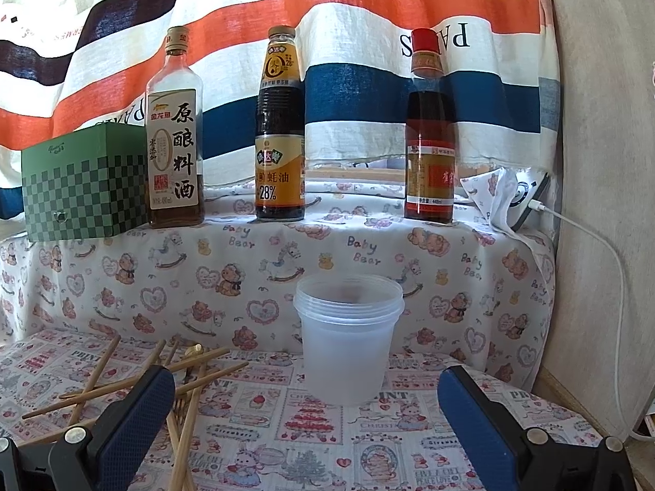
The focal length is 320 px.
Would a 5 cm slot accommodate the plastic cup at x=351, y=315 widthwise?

no

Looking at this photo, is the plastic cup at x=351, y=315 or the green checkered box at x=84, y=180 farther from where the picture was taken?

green checkered box

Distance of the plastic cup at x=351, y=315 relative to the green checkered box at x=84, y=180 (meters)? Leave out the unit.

0.328

